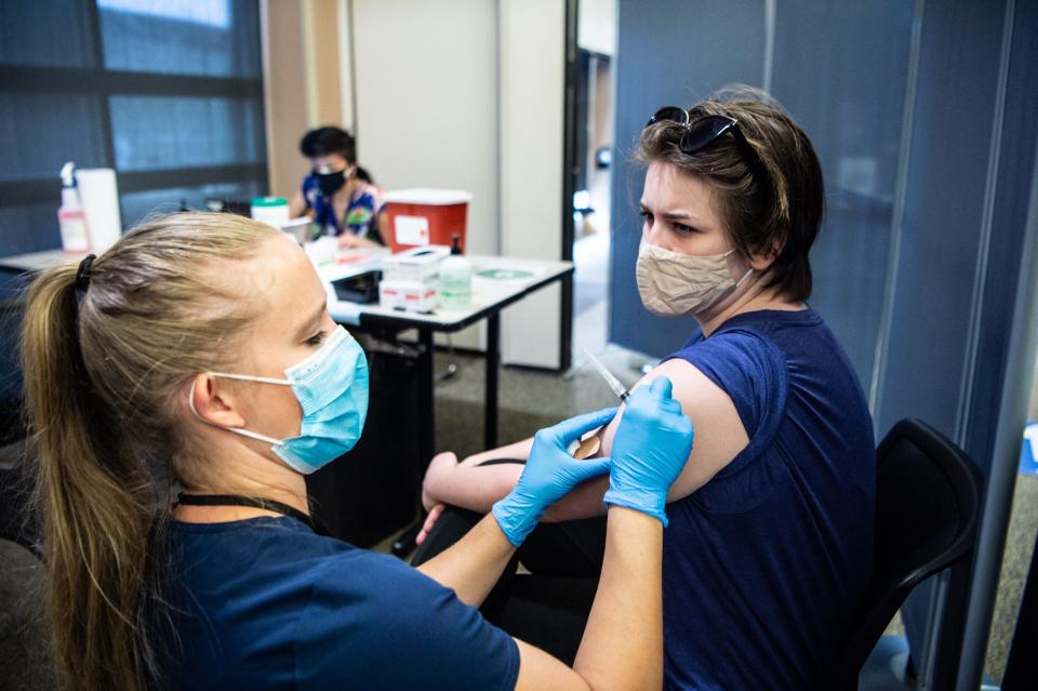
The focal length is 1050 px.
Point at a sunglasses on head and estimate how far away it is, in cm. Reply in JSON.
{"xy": [712, 135], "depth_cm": 119.3}
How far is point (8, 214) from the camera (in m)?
2.923
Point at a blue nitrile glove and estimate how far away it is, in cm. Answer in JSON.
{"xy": [649, 450], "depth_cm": 106.6}
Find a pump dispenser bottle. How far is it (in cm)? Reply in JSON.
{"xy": [72, 214], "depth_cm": 263.2}
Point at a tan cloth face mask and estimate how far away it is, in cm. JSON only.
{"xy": [682, 280], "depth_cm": 129.9}
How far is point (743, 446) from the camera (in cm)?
110.2
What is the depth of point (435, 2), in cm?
372.0
